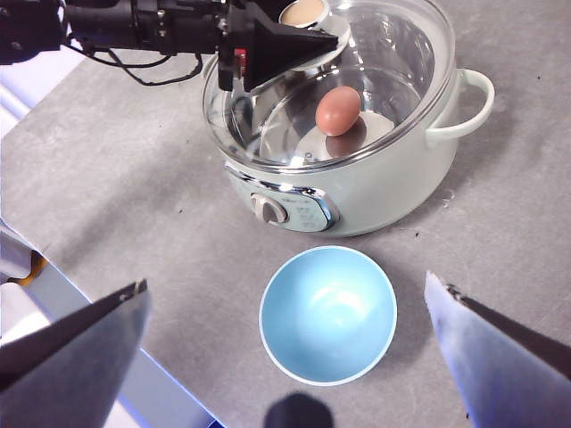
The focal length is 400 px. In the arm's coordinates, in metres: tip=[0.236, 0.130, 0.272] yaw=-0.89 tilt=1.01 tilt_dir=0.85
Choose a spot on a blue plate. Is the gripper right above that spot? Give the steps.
Blue plate: pixel (326, 314)
Going straight down, the gripper lands at: (371, 418)
Error right in the picture ≈ -0.032 m
Error up in the picture ≈ 0.089 m
Picture right, in the arm's axes = (cos(yaw), sin(yaw)) = (cos(-0.89), sin(-0.89)) = (0.629, -0.777)
Picture up, in the arm's axes = (-sin(yaw), cos(yaw)) = (0.777, 0.629)
Move = error right × picture right + error up × picture up = -0.032 × (0.629, -0.777) + 0.089 × (0.777, 0.629) = (0.049, 0.081) m
New position = tip + move = (0.236, 0.130) + (0.049, 0.081) = (0.285, 0.211) m
Length of the move = √(0.049² + 0.081²) = 0.095 m
Lined up (within 0.02 m)? 0.095 ≥ 0.02, so no
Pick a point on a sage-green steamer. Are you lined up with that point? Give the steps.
Sage-green steamer: pixel (401, 178)
Going straight down, the gripper lands at: (371, 418)
Error right in the picture ≈ 0.053 m
Error up in the picture ≈ 0.169 m
Picture right, in the arm's axes = (cos(yaw), sin(yaw)) = (cos(-0.89), sin(-0.89)) = (0.629, -0.777)
Picture up, in the arm's axes = (-sin(yaw), cos(yaw)) = (0.777, 0.629)
Move = error right × picture right + error up × picture up = 0.053 × (0.629, -0.777) + 0.169 × (0.777, 0.629) = (0.165, 0.065) m
New position = tip + move = (0.236, 0.130) + (0.165, 0.065) = (0.401, 0.195) m
Length of the move = √(0.165² + 0.065²) = 0.177 m
Lined up (within 0.02 m)? 0.177 ≥ 0.02, so no
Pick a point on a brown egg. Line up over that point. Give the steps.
Brown egg: pixel (340, 110)
Going straight down, the gripper lands at: (371, 418)
Error right in the picture ≈ 0.008 m (measured in the arm's xy plane; from this camera angle, the point appears left of the landing spot)
Error up in the picture ≈ 0.270 m
Picture right, in the arm's axes = (cos(yaw), sin(yaw)) = (cos(-0.89), sin(-0.89)) = (0.629, -0.777)
Picture up, in the arm's axes = (-sin(yaw), cos(yaw)) = (0.777, 0.629)
Move = error right × picture right + error up × picture up = 0.008 × (0.629, -0.777) + 0.270 × (0.777, 0.629) = (0.215, 0.164) m
New position = tip + move = (0.236, 0.130) + (0.215, 0.164) = (0.451, 0.294) m
Length of the move = √(0.215² + 0.164²) = 0.270 m
Already lined up (within 0.02 m)? 0.270 ≥ 0.02, so no
